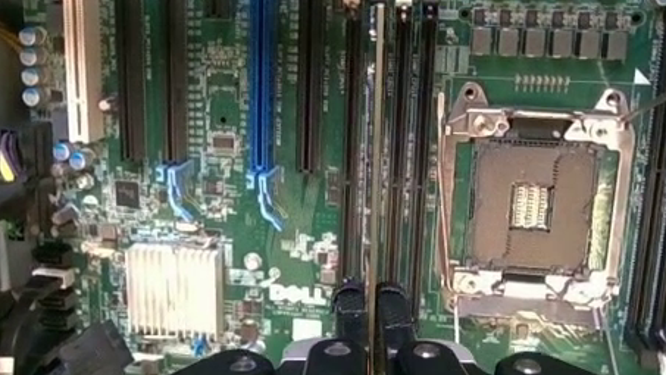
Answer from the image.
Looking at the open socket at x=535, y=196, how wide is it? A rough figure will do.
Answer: 8 cm
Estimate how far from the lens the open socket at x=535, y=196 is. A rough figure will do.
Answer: 24 cm
